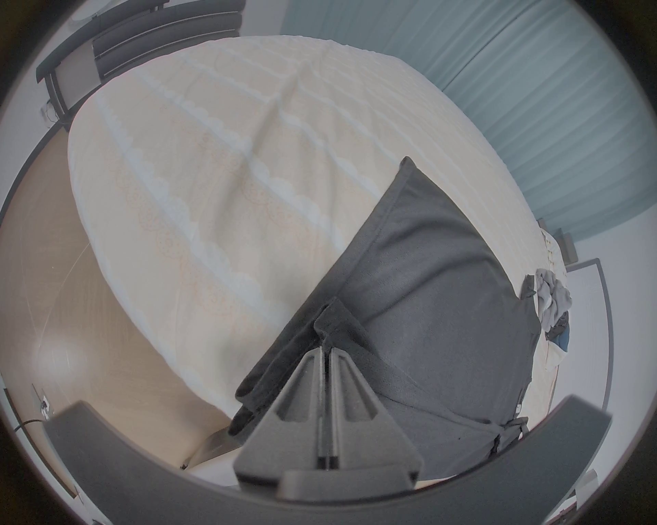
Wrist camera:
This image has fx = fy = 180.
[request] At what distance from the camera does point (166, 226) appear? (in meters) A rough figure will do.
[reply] approx. 0.10 m
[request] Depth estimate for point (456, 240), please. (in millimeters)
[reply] approx. 194 mm
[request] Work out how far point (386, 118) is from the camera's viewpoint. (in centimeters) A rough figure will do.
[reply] approx. 23 cm
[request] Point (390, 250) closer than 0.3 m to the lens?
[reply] yes
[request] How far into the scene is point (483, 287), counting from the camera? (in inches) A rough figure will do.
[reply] approx. 8 in
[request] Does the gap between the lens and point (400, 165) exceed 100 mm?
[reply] yes
